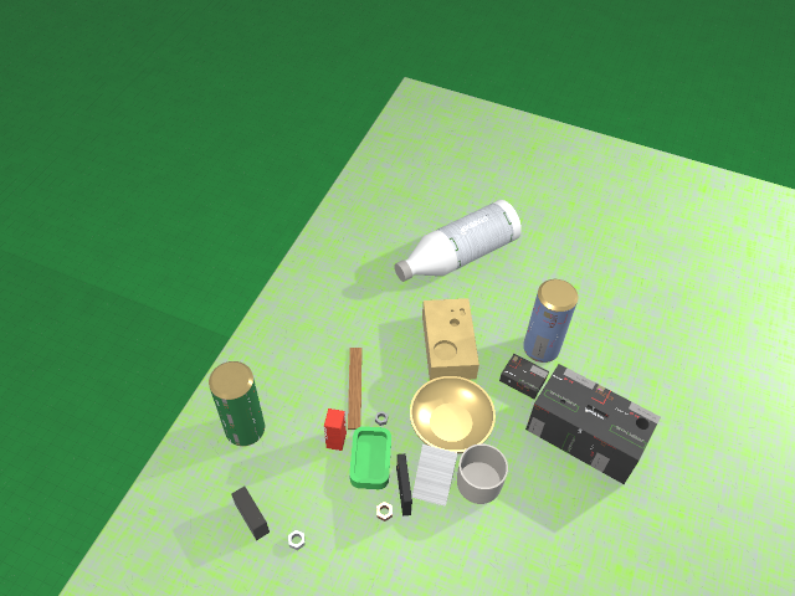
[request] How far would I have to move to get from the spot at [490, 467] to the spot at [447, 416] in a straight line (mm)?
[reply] 90
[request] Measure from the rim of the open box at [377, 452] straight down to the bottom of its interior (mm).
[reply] 13
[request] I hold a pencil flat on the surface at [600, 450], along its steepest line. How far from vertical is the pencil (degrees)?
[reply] 0
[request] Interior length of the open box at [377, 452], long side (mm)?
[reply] 67
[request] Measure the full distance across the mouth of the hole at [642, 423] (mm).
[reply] 17
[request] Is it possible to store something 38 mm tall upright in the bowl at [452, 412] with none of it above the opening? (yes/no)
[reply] No
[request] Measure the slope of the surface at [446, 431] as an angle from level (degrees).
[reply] 0
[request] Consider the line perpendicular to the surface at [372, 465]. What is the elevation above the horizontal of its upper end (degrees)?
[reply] 90
